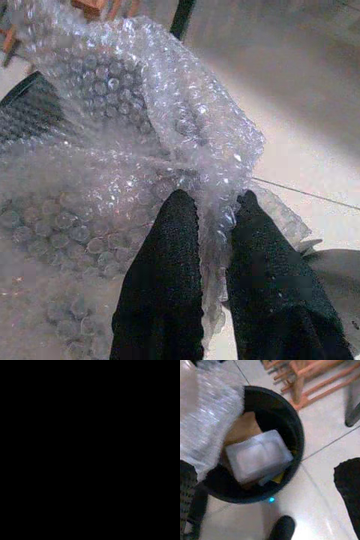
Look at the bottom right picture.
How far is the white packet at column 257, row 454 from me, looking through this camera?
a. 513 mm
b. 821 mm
a

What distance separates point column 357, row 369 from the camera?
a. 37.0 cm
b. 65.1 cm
b

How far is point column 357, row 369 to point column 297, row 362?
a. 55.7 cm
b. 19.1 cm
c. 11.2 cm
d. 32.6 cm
d

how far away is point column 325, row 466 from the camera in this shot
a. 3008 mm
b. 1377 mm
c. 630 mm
c

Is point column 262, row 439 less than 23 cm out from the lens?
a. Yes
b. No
b

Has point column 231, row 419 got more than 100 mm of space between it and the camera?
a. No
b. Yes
b

